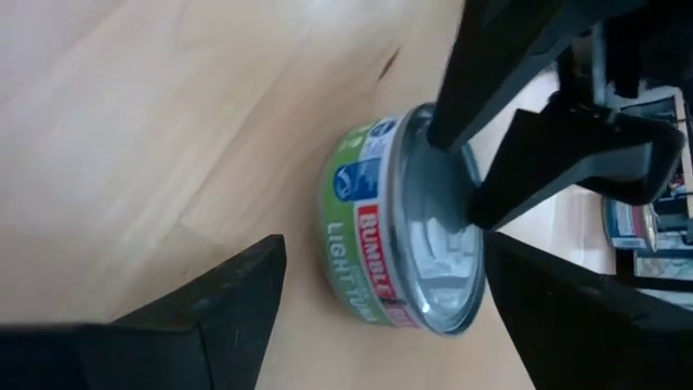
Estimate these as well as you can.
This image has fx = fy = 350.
### Tell me by how much the spot at pixel (232, 46) is farther from the camera than the spot at pixel (496, 281).
roughly 0.023 metres

### Give the depth of the spot at pixel (467, 179) relative to the camera.
roughly 0.155 metres

### Depth estimate for the spot at pixel (465, 353), please.
roughly 0.198 metres

### What distance separates the spot at pixel (259, 83) from the camera?
roughly 0.125 metres

### Is the spot at pixel (496, 176) nearer the camera than the spot at pixel (656, 231), or is it the reverse?
the spot at pixel (496, 176)

